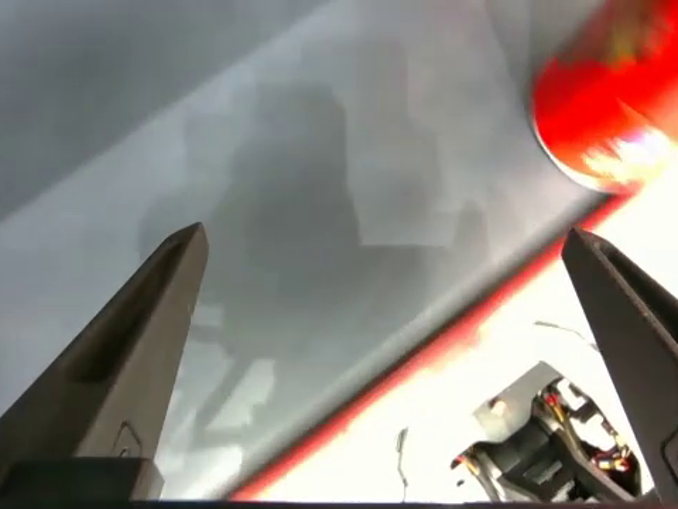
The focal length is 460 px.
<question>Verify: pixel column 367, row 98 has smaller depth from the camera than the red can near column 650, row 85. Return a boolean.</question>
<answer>False</answer>
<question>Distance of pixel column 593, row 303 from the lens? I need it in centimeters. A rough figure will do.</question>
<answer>About 11 centimeters</answer>
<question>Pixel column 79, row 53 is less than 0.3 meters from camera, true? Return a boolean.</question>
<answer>True</answer>
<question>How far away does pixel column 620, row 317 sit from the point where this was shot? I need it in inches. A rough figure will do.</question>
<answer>About 4 inches</answer>
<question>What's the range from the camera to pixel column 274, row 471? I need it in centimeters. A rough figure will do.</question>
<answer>About 18 centimeters</answer>
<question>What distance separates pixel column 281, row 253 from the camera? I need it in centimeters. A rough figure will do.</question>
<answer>About 19 centimeters</answer>
